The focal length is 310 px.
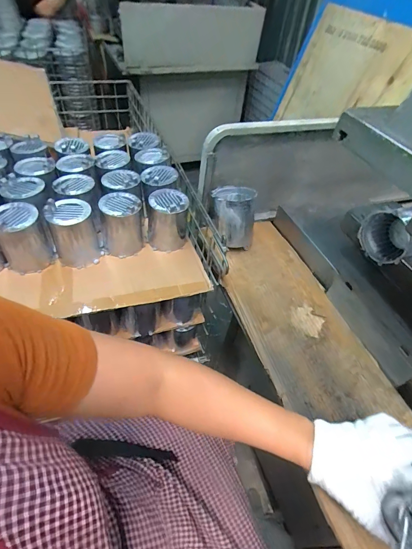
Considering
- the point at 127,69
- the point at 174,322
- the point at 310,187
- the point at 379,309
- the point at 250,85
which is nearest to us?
the point at 379,309

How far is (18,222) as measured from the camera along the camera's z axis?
22.76 inches

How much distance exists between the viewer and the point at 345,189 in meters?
0.818

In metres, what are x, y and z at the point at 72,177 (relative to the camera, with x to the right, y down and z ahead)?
(-0.304, -0.221, 0.703)

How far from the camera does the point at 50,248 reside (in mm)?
652

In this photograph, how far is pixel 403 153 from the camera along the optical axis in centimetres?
38.7

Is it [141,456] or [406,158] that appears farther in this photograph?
[141,456]

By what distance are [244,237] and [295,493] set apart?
0.818m

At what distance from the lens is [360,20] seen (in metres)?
1.389

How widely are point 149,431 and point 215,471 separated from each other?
144mm

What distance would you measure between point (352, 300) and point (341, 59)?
138.4cm

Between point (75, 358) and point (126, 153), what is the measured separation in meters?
0.660

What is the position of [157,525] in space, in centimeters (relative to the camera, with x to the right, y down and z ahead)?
(-7.2, 36.9, 43.4)

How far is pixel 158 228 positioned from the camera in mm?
691

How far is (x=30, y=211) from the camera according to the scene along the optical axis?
0.595 m

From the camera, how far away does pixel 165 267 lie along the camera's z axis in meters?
0.697

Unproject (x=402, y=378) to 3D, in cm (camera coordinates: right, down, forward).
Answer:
(33.4, 17.7, 52.5)

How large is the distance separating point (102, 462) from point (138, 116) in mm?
1111

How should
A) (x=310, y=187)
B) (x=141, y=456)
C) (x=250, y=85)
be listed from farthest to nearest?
(x=250, y=85) > (x=310, y=187) > (x=141, y=456)

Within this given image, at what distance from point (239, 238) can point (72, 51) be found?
1317mm

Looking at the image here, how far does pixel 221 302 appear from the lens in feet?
4.904

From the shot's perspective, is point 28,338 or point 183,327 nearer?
point 28,338

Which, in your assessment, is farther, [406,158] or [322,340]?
[322,340]
